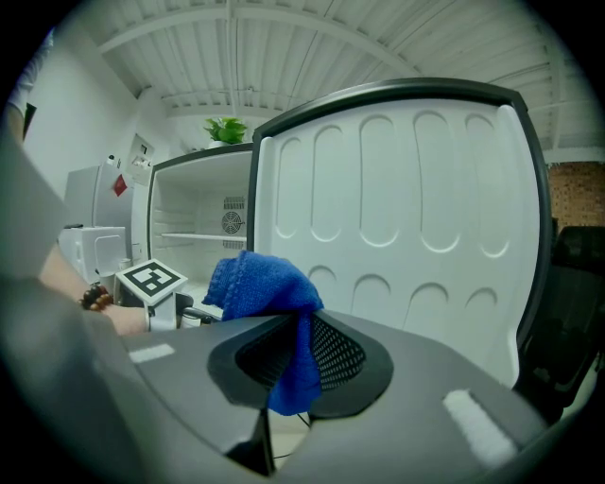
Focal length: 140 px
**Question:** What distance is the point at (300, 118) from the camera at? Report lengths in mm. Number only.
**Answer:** 170

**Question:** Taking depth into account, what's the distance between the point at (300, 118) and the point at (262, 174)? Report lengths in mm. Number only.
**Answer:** 100

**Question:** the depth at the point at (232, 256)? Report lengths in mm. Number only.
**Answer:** 515

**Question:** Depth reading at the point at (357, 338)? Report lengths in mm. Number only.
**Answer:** 63

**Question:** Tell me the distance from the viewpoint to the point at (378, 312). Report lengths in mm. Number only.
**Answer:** 139

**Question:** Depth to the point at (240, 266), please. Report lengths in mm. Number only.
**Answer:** 94

